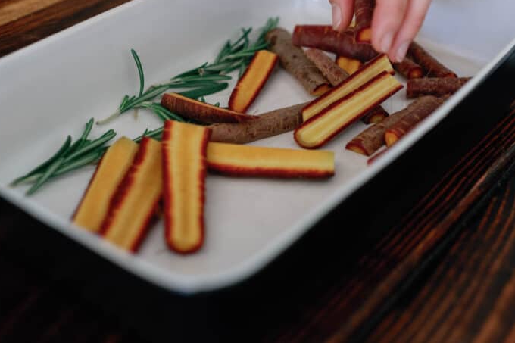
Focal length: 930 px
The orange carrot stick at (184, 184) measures 0.019 meters across.
